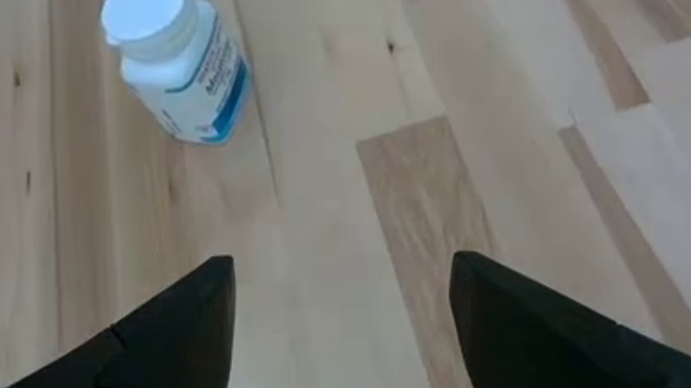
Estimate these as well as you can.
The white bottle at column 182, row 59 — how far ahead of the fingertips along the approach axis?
16 centimeters
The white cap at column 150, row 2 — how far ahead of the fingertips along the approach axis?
16 centimeters
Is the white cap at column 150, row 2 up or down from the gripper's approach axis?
up
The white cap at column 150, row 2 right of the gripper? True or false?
false
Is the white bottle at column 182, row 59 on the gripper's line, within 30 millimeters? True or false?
false
